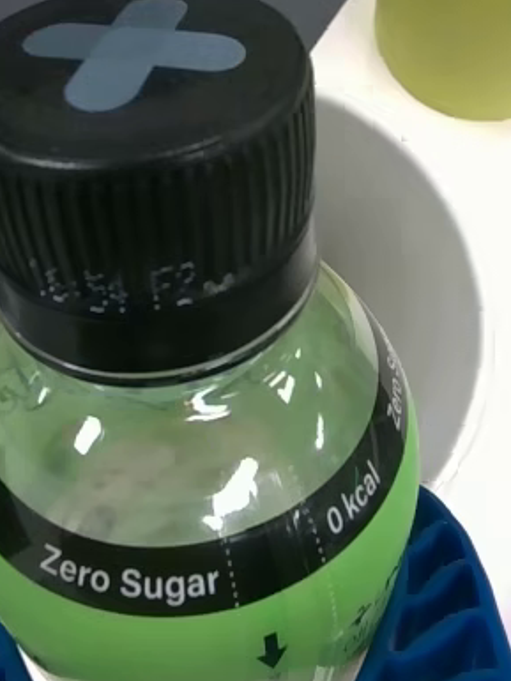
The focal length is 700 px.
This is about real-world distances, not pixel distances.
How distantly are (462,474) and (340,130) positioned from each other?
29.1cm

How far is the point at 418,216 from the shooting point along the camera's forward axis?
0.294m

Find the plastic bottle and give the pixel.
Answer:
(177,432)

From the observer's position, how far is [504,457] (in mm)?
499

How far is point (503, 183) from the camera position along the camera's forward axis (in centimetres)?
50.5

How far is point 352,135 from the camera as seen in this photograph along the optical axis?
29.2 centimetres

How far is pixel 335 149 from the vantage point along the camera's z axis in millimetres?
312

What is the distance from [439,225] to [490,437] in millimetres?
258

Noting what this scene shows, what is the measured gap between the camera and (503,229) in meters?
0.504

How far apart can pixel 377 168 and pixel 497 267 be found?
236 millimetres

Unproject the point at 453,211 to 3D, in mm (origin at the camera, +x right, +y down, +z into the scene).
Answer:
(76, -50, 271)

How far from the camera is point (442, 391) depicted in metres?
0.290

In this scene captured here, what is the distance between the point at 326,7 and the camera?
4.202 ft

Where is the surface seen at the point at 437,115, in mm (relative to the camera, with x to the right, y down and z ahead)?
(134, -166, 506)
